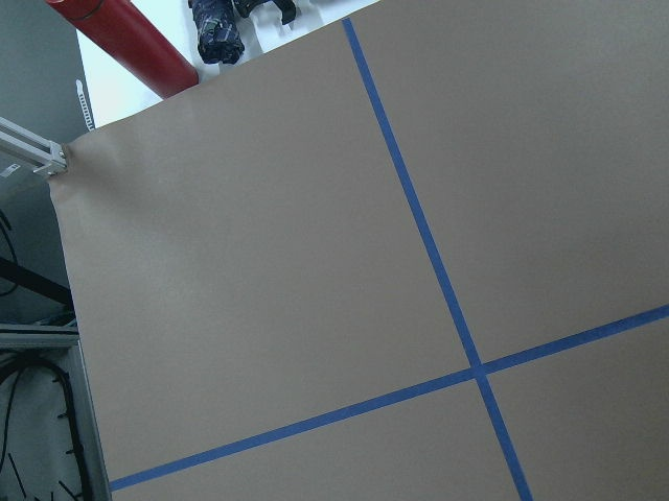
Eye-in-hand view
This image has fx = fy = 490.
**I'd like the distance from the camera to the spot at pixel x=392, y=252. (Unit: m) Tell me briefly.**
Maybe 0.482 m.

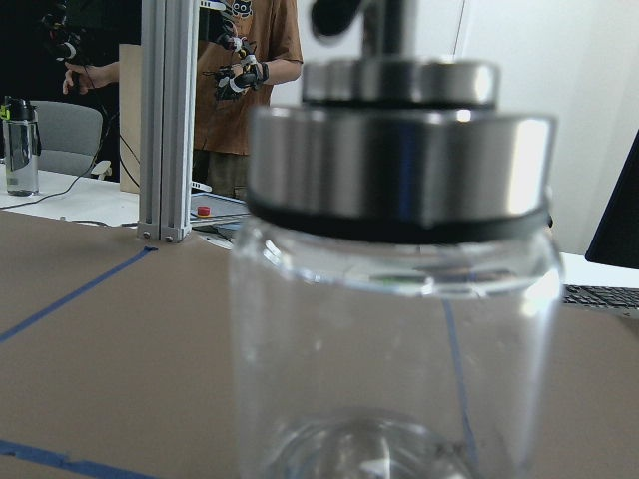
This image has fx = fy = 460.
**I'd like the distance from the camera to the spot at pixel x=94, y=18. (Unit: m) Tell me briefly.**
Maybe 1.206 m.

